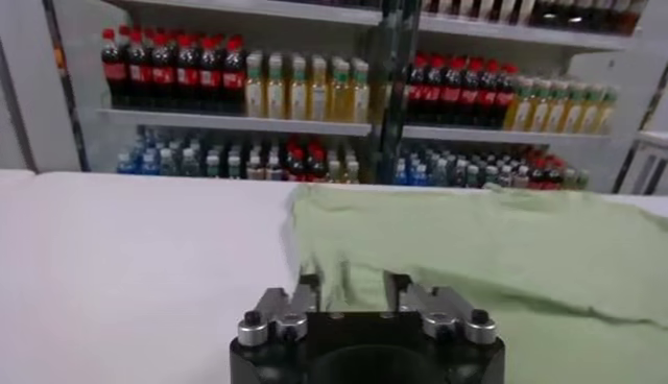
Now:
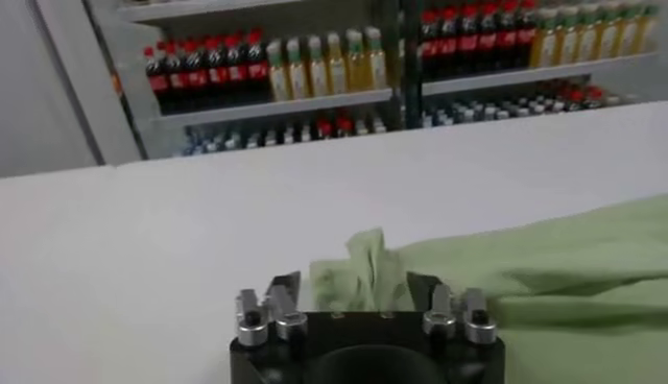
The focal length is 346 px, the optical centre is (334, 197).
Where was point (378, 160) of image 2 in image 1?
[376, 219]
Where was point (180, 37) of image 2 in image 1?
[148, 25]
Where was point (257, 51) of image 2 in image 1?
[235, 59]
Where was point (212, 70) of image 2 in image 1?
[181, 69]
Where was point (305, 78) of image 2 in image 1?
[283, 98]
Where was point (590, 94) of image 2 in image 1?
[550, 162]
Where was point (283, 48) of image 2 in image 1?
[264, 62]
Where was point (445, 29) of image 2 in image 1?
[431, 77]
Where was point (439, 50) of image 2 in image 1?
[423, 96]
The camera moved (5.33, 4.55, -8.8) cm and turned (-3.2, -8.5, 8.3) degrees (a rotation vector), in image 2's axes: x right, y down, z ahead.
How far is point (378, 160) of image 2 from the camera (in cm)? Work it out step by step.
Match in image 1: (376, 219)
Lens distortion: small
Without the rotation = (376, 219) rotated by (3.2, 8.5, -8.3) degrees = (431, 190)
Disparity in x = 431 - 378 = 53 px
Pixels from centre = 431 - 334 = 97 px
Depth = (focal length · move right - pixels from centre · move ahead) / disparity = (346 · 5.33 - 97 · (-8.8)) / 53 = (1844.18 - (-853.6)) / 53 = 2697.78 / 53 = 50.9 cm
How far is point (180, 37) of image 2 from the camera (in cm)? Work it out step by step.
Match in image 1: (148, 25)
Lens distortion: small
Without the rotation = (148, 25) rotated by (3.2, 8.5, -8.3) degrees = (183, 38)
Disparity in x = 183 - 180 = 3 px, too small to triangulate
Depth ≈ 143.9 cm
